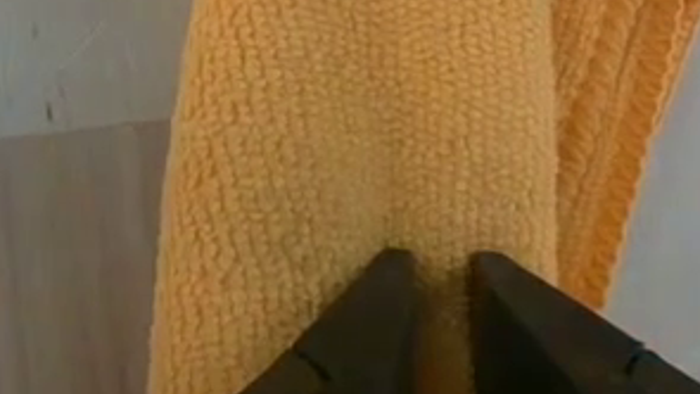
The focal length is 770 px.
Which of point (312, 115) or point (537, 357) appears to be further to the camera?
point (312, 115)

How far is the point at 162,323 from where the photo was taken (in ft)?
0.325

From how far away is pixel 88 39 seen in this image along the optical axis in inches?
4.12

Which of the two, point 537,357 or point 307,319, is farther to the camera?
point 307,319

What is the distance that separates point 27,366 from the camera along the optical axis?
3.95 inches

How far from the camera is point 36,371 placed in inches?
3.96

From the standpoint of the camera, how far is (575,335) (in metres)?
0.078

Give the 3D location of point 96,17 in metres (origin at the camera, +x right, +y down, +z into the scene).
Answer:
(-0.035, -0.025, 0.105)

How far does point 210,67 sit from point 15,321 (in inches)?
1.62

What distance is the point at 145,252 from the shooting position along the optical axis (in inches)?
4.12

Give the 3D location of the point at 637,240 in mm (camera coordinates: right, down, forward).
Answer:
(44, 7, 119)

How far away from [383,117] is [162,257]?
3.4 centimetres

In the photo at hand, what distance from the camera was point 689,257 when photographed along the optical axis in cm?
12.1

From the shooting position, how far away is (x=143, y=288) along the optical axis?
0.343ft

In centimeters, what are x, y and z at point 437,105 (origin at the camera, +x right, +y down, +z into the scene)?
(1.2, -1.3, 10.5)

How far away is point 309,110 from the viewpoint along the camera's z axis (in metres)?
0.101

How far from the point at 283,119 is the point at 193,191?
0.015 meters

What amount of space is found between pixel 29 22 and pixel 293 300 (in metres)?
0.051

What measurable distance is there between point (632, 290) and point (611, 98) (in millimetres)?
30

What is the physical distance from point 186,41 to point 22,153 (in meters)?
0.026

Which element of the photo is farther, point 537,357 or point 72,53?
point 72,53
